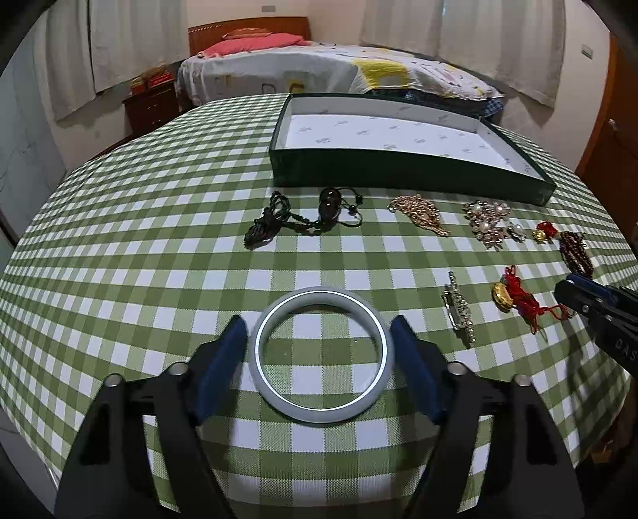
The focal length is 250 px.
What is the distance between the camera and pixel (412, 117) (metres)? About 0.328 m.
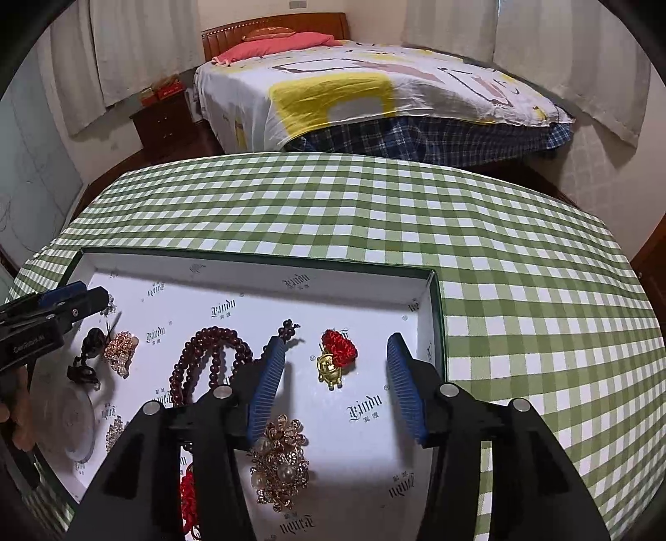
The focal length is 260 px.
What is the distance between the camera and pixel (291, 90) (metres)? About 0.296 m.
